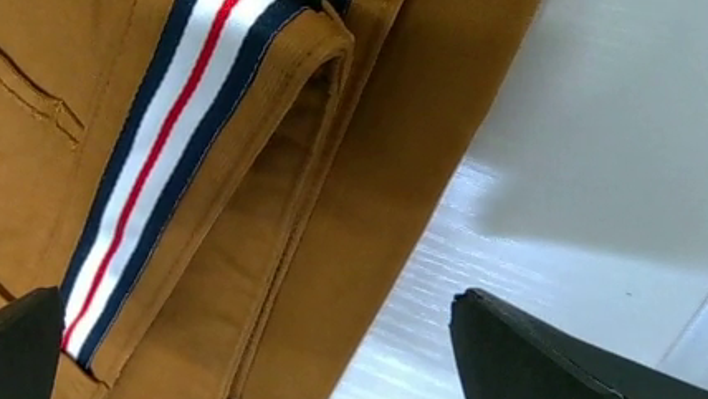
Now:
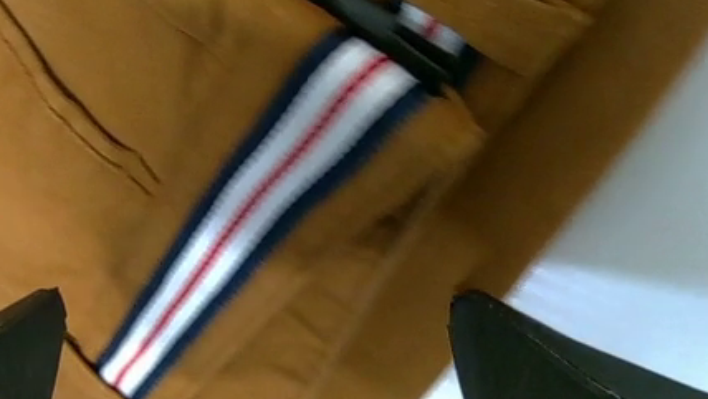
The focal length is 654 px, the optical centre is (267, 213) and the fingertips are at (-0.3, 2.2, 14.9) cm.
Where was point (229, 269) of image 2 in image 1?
[152, 205]
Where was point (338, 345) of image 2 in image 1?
[266, 284]
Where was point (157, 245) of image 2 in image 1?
[87, 192]
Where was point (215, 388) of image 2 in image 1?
[156, 338]
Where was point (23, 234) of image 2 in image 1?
out of view
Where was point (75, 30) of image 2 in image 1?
out of view
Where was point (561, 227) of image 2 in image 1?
[460, 167]
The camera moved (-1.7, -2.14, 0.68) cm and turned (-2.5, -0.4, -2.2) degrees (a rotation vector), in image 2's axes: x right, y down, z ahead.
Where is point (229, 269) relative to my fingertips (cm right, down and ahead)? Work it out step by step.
Match in image 1: (152, 205)
Lens distortion: small
Without the rotation = (152, 205) rotated by (2.5, 0.4, 2.2) degrees = (157, 172)
Disparity in y = 172 - 269 = -97 px
Pixels from centre = 172 - 213 = -41 px
Depth = (focal length * move down - pixels from centre * move ahead) / disparity = (654 * (-2.14) - (-41) * 0.68) / (-97) = (-1399.56 - (-27.88)) / (-97) = -1371.68 / (-97) = 14.1 cm
Right of the camera = (x - centre x) * depth / focal length = (229 - 267) * 14.1 / 654 = -0.8 cm
Down from the camera = (y - centre y) * depth / focal length = (269 - 213) * 14.1 / 654 = 1.2 cm
From the fingertips = (right, down, depth) - fingertips = (-0.8, 1.2, 14.1) - (-0.3, 2.2, 14.9) = (-0.5, -1.0, -0.8) cm
Is that point where the fingertips would close? maybe
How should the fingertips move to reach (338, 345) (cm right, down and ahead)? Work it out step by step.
Match in image 1: (266, 284)
Lens distortion: small
Without the rotation = (266, 284) rotated by (2.5, 0.4, 2.2) degrees = (268, 255)
Disparity in y = 255 - 345 = -90 px
Pixels from centre = 255 - 213 = 42 px
Depth = (focal length * move down - pixels from centre * move ahead) / disparity = (654 * (-2.14) - 42 * 0.68) / (-90) = (-1399.56 - 28.56) / (-90) = -1428.12 / (-90) = 15.9 cm
Right of the camera = (x - centre x) * depth / focal length = (338 - 267) * 15.9 / 654 = 1.7 cm
Down from the camera = (y - centre y) * depth / focal length = (345 - 213) * 15.9 / 654 = 3.2 cm
From the fingertips = (right, down, depth) - fingertips = (1.7, 3.2, 15.9) - (-0.3, 2.2, 14.9) = (2.0, 1.0, 1.0) cm
Is that point where the fingertips would close? maybe
